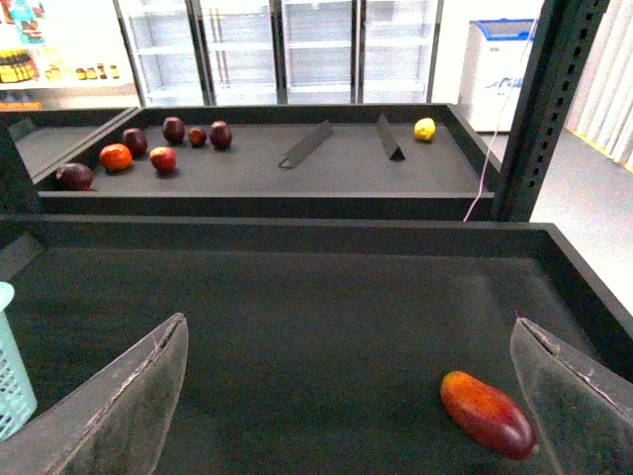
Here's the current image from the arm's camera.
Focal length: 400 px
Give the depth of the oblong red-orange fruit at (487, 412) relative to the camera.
About 466 mm.
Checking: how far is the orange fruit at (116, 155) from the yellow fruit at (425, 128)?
About 973 mm.
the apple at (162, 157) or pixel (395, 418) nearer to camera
Pixel (395, 418).
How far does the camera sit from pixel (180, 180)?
About 1116 mm.
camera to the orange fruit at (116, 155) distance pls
About 1189 mm.
